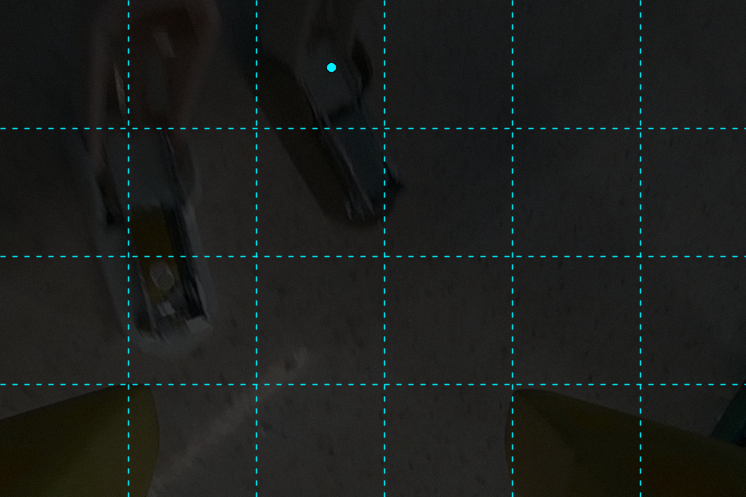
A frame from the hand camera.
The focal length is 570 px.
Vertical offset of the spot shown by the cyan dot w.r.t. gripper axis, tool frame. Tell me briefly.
Should be 3.5 centimetres up.
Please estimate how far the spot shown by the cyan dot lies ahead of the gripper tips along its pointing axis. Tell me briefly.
About 9.7 centimetres along the axis.
